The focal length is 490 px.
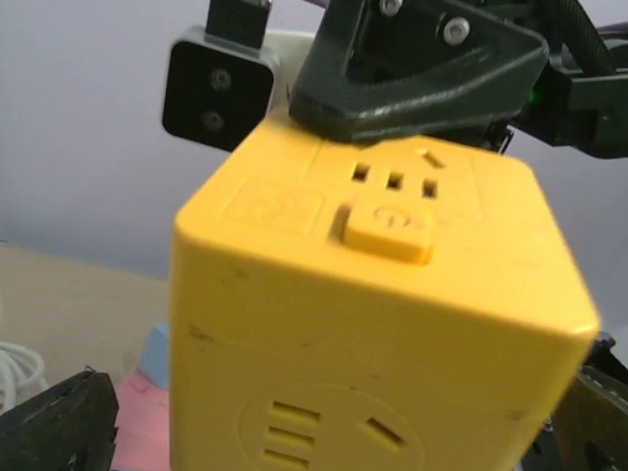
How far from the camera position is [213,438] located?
0.085 metres

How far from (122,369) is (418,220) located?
0.482 metres

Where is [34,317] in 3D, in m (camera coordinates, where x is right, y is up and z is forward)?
(-0.308, -0.091, 0.537)

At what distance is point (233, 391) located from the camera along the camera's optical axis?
7.7 cm

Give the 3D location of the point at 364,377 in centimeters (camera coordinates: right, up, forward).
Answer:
(0.7, -2.0, 7.0)

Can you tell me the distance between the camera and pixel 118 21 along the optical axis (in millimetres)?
602

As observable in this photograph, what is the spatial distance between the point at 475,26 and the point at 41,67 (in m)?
0.662

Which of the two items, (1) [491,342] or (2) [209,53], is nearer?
(1) [491,342]

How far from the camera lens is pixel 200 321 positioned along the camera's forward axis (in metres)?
0.071

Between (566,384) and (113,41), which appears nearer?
(566,384)

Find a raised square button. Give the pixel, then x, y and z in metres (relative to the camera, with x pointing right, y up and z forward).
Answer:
[389, 231], at (0.010, 0.001, 0.067)

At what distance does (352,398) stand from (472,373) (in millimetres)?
18

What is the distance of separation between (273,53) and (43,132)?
23.51 inches

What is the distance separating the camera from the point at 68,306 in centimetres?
56.5

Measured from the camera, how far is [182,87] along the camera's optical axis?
193 millimetres

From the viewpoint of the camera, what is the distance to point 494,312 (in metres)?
0.061

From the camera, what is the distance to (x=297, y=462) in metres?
0.085

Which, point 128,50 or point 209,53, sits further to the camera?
point 128,50
